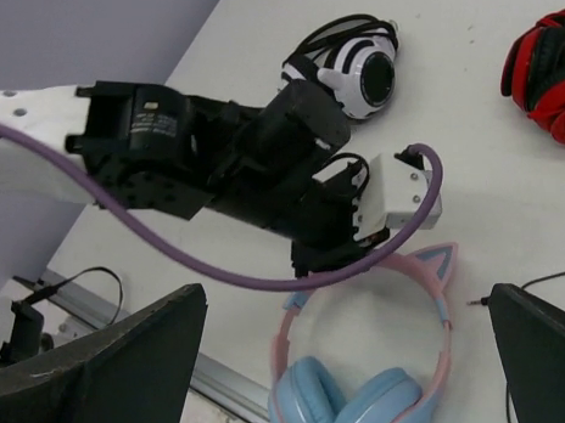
Is the TCP nearer the earcup at (379, 401) or the pink headband?
The earcup.
